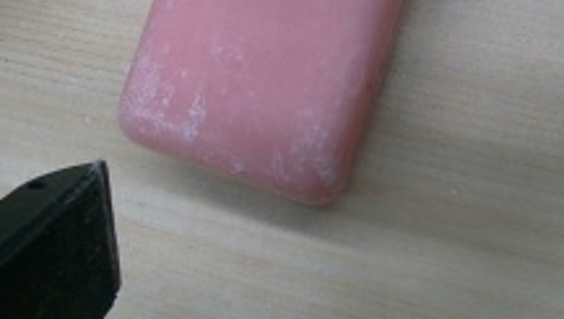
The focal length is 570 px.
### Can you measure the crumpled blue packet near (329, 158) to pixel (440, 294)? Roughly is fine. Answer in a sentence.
There isn't a crumpled blue packet in this view.

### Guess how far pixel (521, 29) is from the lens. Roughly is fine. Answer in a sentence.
I'd say 135 millimetres.

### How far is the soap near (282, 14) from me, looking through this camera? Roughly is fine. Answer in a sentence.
That's 119 millimetres.

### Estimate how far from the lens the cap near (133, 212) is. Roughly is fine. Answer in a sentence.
I don't see the cap anywhere in the frame.

